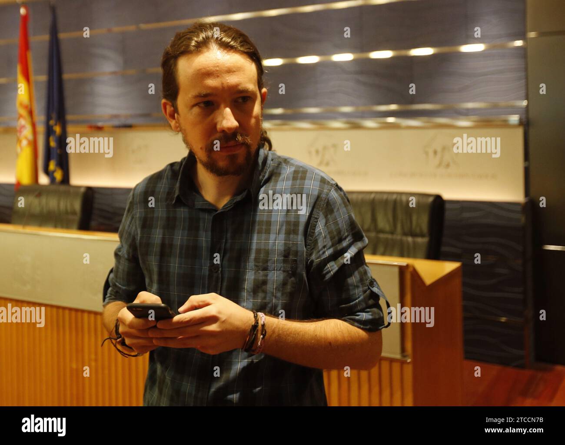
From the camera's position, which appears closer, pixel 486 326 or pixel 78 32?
pixel 486 326

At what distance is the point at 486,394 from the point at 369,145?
170 cm

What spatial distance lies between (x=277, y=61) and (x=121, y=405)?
2712mm

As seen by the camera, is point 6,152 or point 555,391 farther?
point 6,152

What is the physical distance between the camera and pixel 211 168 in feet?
3.87

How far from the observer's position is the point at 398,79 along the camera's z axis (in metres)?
3.57

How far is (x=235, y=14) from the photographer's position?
414 centimetres

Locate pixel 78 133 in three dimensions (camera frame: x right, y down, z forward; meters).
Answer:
(-1.82, -0.79, 4.91)

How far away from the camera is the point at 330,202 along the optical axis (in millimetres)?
1113

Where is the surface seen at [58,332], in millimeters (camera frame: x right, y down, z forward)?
(-933, 459, 2287)

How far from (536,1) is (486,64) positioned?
0.41 meters

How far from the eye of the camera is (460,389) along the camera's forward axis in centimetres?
203

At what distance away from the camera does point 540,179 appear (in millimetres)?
3197

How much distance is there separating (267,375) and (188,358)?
175 millimetres

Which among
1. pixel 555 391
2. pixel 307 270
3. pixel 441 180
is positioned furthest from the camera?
pixel 441 180

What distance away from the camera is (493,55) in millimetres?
3221

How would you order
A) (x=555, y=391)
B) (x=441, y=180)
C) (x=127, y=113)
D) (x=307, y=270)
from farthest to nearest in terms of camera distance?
(x=127, y=113) > (x=441, y=180) > (x=555, y=391) > (x=307, y=270)

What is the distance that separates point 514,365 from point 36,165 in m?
3.98

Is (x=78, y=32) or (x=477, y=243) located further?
(x=78, y=32)

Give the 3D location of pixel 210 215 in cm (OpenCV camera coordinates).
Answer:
(-16, -1, 120)

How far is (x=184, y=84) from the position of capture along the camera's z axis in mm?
1182

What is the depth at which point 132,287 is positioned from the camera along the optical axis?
4.22ft

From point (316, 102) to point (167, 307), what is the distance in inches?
122
